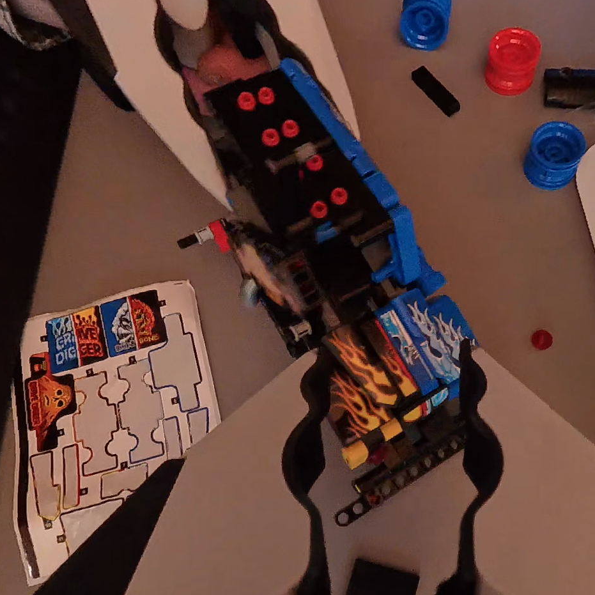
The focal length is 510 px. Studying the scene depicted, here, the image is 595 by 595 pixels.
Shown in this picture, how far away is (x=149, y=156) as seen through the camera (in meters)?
0.364

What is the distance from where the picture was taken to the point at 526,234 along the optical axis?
0.289m

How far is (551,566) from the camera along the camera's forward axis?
61mm

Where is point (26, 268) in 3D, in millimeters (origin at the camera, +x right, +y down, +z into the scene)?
(-147, -9, 336)

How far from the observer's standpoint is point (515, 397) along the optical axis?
100 millimetres

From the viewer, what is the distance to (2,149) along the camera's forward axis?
0.358 m

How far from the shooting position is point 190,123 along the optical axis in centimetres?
23.6

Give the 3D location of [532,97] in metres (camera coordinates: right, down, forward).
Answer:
(0.150, -0.121, 0.331)

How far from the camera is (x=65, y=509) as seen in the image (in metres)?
0.269

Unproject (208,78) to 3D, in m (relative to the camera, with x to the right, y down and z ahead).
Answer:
(-0.040, -0.106, 0.307)

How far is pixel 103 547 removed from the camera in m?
0.076

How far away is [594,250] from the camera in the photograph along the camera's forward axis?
0.907 ft
